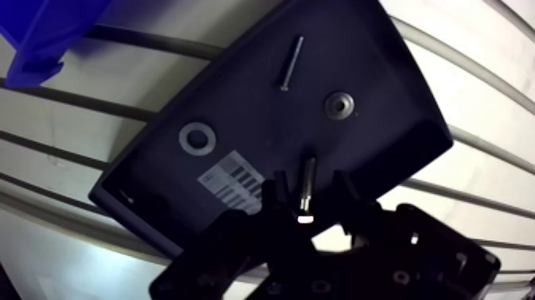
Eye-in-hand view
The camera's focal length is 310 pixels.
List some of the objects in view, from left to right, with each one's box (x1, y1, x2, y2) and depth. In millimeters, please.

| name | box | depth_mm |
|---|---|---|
| blue plastic bin | [0, 0, 111, 87] | 94 |
| black plastic tray | [90, 0, 452, 257] | 169 |
| metal washer | [179, 122, 217, 156] | 184 |
| metal bolt | [280, 36, 304, 92] | 165 |
| metal bolt | [298, 157, 317, 223] | 191 |
| metal washer | [325, 92, 355, 120] | 176 |

